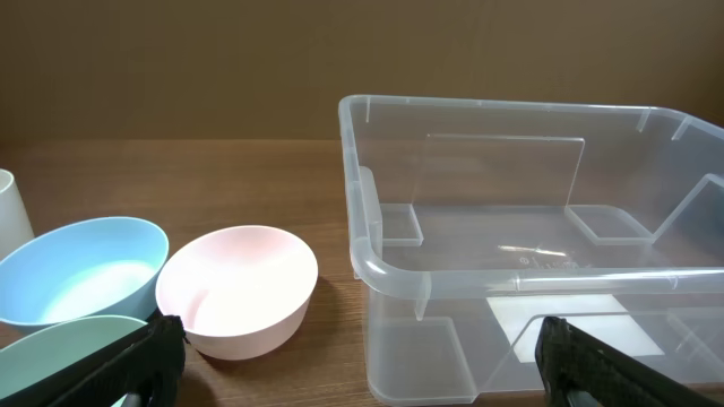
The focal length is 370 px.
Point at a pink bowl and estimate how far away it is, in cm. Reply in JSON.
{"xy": [238, 278], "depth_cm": 33.0}
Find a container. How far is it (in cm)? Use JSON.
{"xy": [536, 208], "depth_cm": 46.2}
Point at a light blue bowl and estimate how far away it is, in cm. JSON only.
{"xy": [82, 271], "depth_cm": 32.7}
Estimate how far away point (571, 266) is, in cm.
38.1
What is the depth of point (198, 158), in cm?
53.3
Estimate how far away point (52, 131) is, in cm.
55.7
